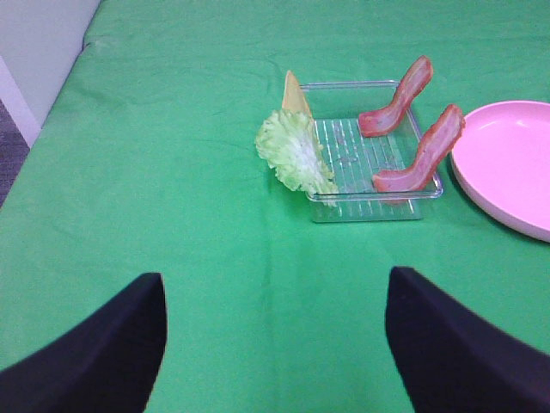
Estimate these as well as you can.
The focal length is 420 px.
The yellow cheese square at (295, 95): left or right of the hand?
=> Right
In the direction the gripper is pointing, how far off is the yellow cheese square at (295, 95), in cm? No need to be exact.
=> 39 cm
